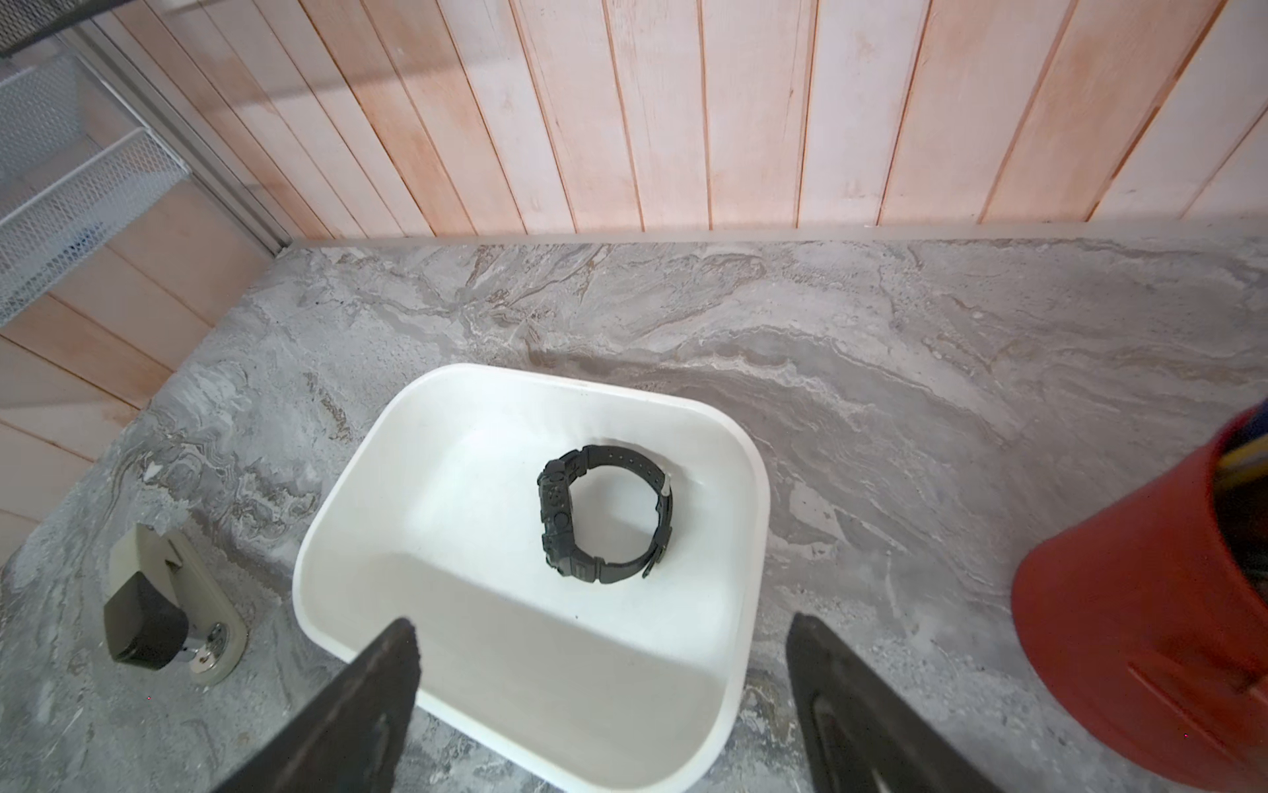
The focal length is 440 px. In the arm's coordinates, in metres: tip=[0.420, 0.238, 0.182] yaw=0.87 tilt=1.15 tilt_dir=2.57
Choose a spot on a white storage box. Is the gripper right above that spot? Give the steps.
White storage box: at (592, 679)
Spot straight below the gripper: (696, 710)
Offset right in the picture: about -0.054 m
Offset up in the picture: about 0.015 m
Picture right, in the arm's axes = (cos(yaw), sin(yaw)) = (cos(0.87), sin(0.87)) = (0.645, 0.764)
Picture up, in the arm's axes = (-sin(yaw), cos(yaw)) = (-0.764, 0.645)
Move = offset right * picture right + offset up * picture up = -0.054 * (0.645, 0.764) + 0.015 * (-0.764, 0.645) = (-0.046, -0.032) m
Target = tip + move = (0.420, 0.238) + (-0.046, -0.032) = (0.374, 0.206) m
Length of the move = sqrt((-0.046)^2 + (-0.032)^2) = 0.056 m
Lined up (within 0.02 m)? 0.056 >= 0.02, so no
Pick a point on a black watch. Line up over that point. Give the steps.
Black watch: at (570, 560)
Spot straight below the gripper: (696, 710)
Offset right in the picture: about -0.059 m
Offset up in the picture: about 0.063 m
Picture right, in the arm's axes = (cos(yaw), sin(yaw)) = (cos(0.87), sin(0.87)) = (0.645, 0.764)
Picture up, in the arm's axes = (-sin(yaw), cos(yaw)) = (-0.764, 0.645)
Move = offset right * picture right + offset up * picture up = -0.059 * (0.645, 0.764) + 0.063 * (-0.764, 0.645) = (-0.086, -0.004) m
Target = tip + move = (0.420, 0.238) + (-0.086, -0.004) = (0.334, 0.234) m
Length of the move = sqrt((-0.086)^2 + (-0.004)^2) = 0.086 m
Already lined up (within 0.02 m)? 0.086 >= 0.02, so no
